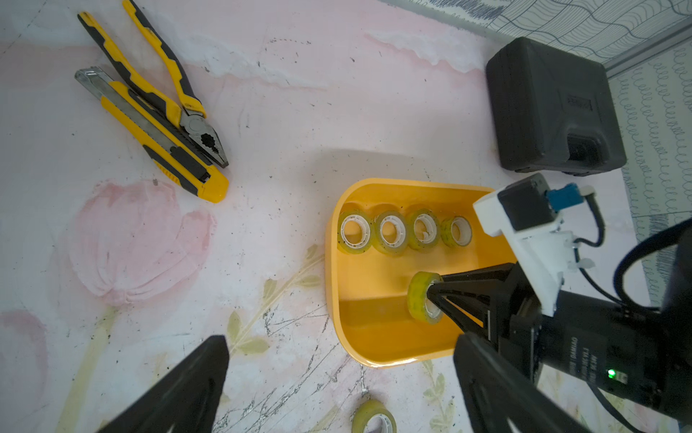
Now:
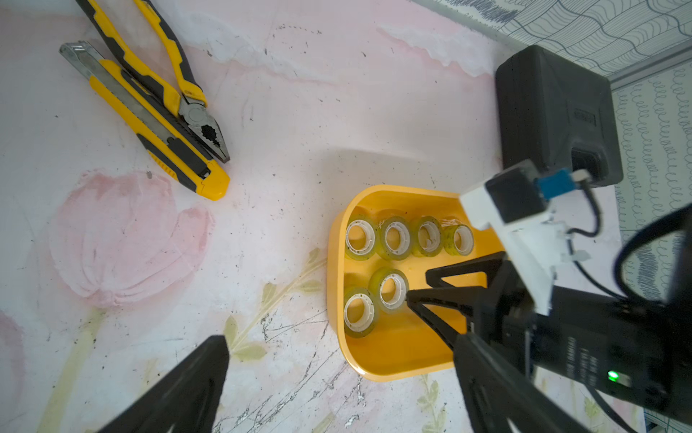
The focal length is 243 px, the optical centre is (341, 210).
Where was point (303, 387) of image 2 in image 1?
[306, 380]
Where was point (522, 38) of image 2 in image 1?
[512, 32]
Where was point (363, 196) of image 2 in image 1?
[352, 190]
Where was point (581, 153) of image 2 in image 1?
[578, 139]
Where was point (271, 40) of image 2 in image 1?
[263, 53]
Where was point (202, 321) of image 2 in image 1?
[207, 316]
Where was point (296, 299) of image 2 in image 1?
[297, 294]
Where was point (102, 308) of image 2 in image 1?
[115, 306]
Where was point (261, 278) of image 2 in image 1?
[261, 275]
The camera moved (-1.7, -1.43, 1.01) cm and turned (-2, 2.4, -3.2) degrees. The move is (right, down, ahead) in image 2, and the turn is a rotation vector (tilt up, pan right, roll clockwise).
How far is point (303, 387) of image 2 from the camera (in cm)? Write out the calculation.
Match in image 1: (306, 380)
Lens distortion: small, but non-square pixels can throw off triangulation
Depth by eye ≈ 24.6 cm
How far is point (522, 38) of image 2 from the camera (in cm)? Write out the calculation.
Match in image 1: (512, 32)
Lens distortion: small, but non-square pixels can throw off triangulation
Depth by eye ≈ 48.0 cm
